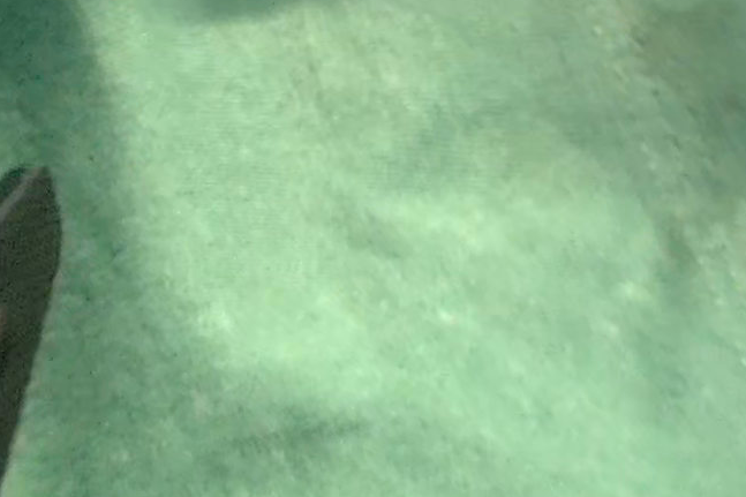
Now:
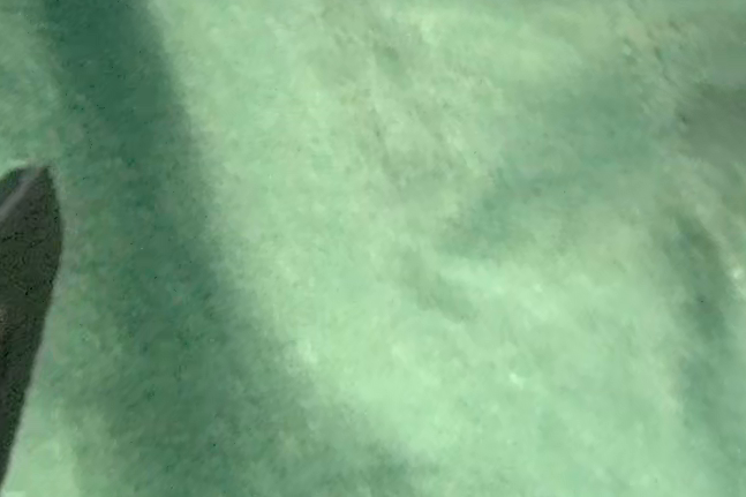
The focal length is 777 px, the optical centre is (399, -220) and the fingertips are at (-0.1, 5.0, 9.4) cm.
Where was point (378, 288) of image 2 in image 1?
[306, 231]
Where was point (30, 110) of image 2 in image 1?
out of view
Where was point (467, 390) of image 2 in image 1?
[394, 333]
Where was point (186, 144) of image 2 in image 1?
[96, 96]
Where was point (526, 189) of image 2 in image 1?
[467, 122]
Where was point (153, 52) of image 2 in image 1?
out of view
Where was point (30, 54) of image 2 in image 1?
out of view
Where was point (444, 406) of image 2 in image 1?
[368, 354]
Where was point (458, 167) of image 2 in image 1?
[394, 105]
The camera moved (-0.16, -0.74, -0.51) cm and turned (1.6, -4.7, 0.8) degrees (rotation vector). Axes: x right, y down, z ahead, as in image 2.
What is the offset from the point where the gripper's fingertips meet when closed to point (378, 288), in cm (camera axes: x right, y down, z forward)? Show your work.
In image 1: (306, 231)
Lens distortion: small, but non-square pixels can throw off triangulation
Depth ≈ 11.5 cm
Right of the camera ≈ -0.3 cm
Down from the camera ≈ 7.1 cm
Offset = (right, down, depth) - fingertips = (-0.3, 7.1, 11.5) - (-0.1, 5.0, 9.4) = (-0.2, 2.1, 2.1) cm
Between the fingers? no
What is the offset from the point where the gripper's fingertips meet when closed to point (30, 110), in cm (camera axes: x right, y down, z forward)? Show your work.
In image 1: out of view, so can't triangulate
Depth ≈ 11.8 cm
Right of the camera ≈ -5.6 cm
Down from the camera ≈ 4.7 cm
Offset = (right, down, depth) - fingertips = (-5.6, 4.7, 11.8) - (-0.1, 5.0, 9.4) = (-5.5, -0.3, 2.4) cm
Between the fingers? no
